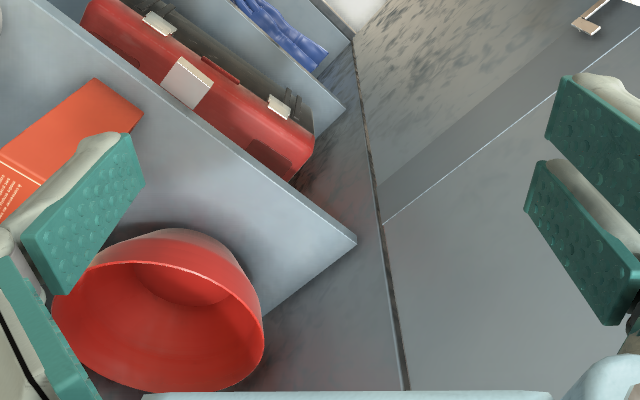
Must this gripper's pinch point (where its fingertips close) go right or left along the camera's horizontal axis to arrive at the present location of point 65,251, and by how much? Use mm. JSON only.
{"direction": "left", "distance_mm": 62}

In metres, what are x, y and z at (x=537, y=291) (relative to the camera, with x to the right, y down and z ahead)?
(0.155, 0.065, 0.305)

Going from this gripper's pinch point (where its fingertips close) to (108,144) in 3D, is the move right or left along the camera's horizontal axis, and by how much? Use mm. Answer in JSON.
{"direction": "left", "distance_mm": 63}

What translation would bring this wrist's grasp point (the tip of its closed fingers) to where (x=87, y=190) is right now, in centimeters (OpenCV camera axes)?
(-6.1, 1.2, -2.5)

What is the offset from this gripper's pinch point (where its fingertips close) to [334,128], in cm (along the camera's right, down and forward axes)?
(2.4, -12.9, 72.9)

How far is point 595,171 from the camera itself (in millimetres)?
101

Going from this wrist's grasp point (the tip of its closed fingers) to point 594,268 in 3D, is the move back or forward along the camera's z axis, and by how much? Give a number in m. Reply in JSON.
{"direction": "back", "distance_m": 0.026}

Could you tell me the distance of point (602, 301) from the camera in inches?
3.92

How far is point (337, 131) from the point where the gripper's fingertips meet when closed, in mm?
715

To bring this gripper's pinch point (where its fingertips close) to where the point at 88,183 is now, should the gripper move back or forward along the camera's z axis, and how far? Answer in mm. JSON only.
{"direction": "back", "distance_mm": 24}

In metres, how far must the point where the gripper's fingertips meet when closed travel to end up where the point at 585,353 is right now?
0.227

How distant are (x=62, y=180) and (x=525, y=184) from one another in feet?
1.190

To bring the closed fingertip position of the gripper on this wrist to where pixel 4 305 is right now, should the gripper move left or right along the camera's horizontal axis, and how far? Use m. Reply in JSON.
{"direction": "left", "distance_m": 0.058}

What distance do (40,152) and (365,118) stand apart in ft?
1.856

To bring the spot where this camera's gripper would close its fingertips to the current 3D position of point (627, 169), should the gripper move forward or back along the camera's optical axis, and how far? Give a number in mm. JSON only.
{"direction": "back", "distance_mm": 40}

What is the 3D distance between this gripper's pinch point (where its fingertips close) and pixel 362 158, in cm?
54.7

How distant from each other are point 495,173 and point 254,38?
0.550 metres

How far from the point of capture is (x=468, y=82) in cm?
55.5

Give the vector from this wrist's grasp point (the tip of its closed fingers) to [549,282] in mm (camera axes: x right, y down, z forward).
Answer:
(157, 72, 173)

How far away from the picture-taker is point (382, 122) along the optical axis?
0.691 metres
